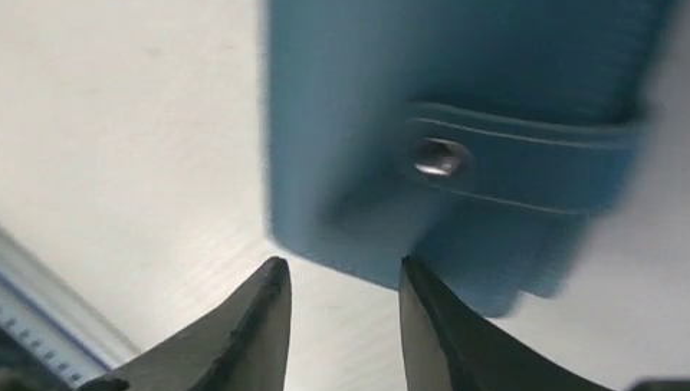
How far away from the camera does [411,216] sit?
13.7 cm

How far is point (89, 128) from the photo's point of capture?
0.691ft

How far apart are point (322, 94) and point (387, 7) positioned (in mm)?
25

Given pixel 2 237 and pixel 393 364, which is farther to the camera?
pixel 2 237

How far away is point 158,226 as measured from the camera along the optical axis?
0.230 meters

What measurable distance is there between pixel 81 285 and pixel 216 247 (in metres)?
0.112

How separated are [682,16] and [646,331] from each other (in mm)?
85

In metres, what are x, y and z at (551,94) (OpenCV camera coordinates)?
(0.036, -0.018, 0.108)

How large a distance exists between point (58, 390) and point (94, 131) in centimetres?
30.6

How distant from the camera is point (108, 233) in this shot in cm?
25.1

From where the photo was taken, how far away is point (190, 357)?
0.085 meters

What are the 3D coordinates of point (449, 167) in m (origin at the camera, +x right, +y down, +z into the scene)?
(0.021, -0.006, 0.124)

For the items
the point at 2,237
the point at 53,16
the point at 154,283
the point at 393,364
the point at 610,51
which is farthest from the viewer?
the point at 2,237

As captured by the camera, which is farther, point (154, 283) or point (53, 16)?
point (154, 283)

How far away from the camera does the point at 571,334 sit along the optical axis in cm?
17.0

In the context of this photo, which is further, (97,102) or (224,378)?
(97,102)

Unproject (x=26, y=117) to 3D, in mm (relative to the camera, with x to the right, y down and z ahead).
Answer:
(-117, -29, 224)

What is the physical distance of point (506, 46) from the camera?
0.105m

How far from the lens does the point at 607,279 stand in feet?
0.500

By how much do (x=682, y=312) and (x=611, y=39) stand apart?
8.3 centimetres

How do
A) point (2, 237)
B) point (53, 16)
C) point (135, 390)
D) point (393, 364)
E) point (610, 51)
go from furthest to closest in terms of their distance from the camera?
point (2, 237)
point (393, 364)
point (53, 16)
point (610, 51)
point (135, 390)

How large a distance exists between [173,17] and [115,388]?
0.115 meters

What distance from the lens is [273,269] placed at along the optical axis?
0.132 meters
